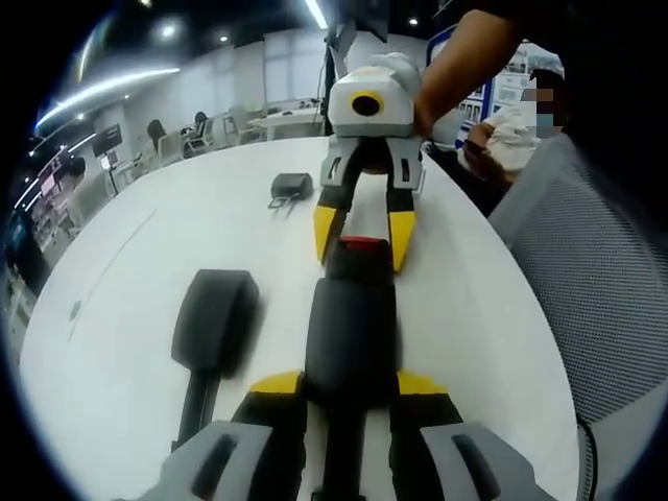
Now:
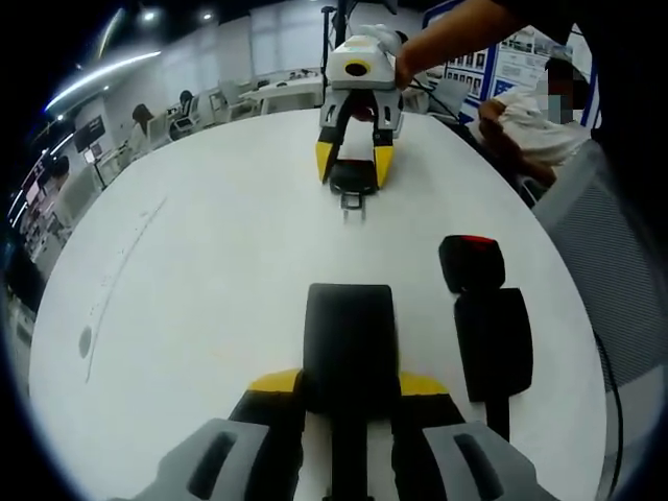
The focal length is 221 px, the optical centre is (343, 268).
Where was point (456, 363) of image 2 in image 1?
hidden
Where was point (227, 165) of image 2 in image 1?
[206, 185]
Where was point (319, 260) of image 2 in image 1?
[235, 257]
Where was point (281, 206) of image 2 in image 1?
[228, 218]
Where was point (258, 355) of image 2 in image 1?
[172, 319]
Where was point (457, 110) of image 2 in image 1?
[454, 137]
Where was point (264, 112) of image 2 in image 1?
[270, 138]
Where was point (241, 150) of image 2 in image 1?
[221, 173]
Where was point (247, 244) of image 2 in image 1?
[194, 245]
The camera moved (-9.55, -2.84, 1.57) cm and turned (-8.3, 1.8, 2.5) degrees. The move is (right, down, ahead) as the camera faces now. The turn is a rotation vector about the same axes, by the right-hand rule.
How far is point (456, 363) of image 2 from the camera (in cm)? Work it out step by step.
Match in image 1: hidden, so can't triangulate
Depth ≈ 12.5 cm
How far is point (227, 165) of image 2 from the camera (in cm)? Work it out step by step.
Match in image 1: (206, 185)
Lens distortion: too large to triangulate
Depth ≈ 30.0 cm
